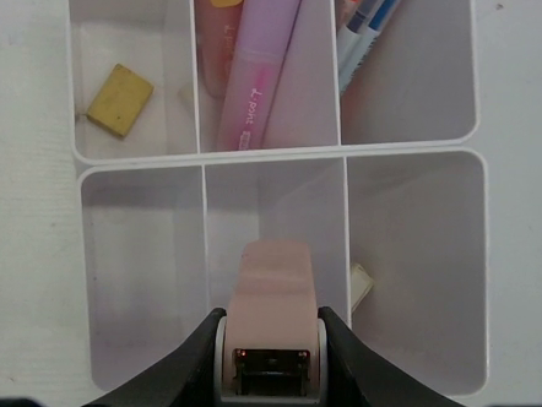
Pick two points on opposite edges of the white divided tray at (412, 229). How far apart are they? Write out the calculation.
True size ≈ 15.6 cm
Edges: (80, 174), (483, 169)
Apparent size = √((483 − 80)² + (174 − 169)²) = 403 px
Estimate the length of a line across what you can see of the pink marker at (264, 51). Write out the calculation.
True size ≈ 2.3 cm
Edges: (236, 46), (285, 56)
Apparent size = √((285 − 236)² + (56 − 46)²) = 50 px
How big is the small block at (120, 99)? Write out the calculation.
True size ≈ 3.3 cm
Edges: (103, 128), (135, 75)
Apparent size = √((135 − 103)² + (128 − 75)²) = 62 px
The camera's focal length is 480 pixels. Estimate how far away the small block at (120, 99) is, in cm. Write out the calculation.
Distance = focal length × true size / apparent size = 480 × 3.3 / 62 = 25.5 cm
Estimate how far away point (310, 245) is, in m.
0.214
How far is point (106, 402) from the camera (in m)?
0.080
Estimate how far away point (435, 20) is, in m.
0.194
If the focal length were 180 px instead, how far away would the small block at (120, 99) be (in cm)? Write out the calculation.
Distance = focal length × true size / apparent size = 180 × 3.3 / 62 = 9.6 cm
